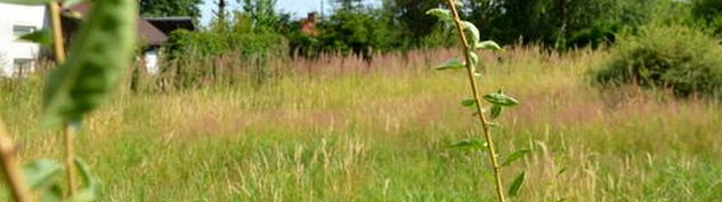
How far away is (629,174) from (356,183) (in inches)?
40.3

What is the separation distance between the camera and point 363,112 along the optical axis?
5.26 metres

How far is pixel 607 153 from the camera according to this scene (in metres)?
3.64

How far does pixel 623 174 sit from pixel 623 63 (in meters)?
4.04

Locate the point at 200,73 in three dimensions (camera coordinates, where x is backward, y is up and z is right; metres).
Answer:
(-7.15, 0.23, -1.33)

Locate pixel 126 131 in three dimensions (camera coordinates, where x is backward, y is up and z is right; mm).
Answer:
(-4535, -161, -1230)

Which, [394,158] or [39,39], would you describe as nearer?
[39,39]

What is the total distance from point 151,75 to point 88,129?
2198 mm

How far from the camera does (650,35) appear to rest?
686cm

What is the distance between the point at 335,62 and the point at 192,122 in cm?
368

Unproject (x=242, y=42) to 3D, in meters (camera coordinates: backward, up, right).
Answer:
(-14.81, 1.01, -2.04)

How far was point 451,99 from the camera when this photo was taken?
5.86m

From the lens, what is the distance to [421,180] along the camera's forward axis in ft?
10.1

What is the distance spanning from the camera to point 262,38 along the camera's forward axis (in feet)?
50.9

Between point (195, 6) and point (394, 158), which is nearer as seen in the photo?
point (394, 158)

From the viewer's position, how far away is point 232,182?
126 inches

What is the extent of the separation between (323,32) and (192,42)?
329cm

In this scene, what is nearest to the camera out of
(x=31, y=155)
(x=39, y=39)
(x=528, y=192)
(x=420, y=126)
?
(x=39, y=39)

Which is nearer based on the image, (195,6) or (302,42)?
(302,42)

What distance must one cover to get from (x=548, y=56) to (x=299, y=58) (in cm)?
293

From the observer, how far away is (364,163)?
10.9ft

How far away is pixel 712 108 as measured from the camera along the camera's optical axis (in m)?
4.64

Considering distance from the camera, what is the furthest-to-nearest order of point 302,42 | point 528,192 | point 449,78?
point 302,42
point 449,78
point 528,192
